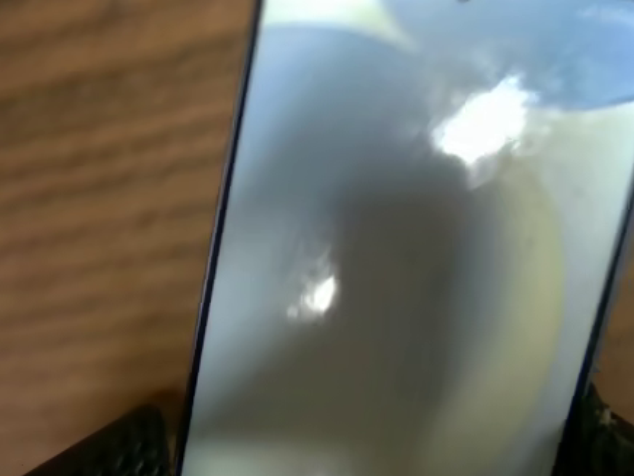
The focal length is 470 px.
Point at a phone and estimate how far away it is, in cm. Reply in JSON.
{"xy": [407, 262], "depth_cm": 9.0}
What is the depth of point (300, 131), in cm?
8.8
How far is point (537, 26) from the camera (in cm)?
8.4
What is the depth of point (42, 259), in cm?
10.3
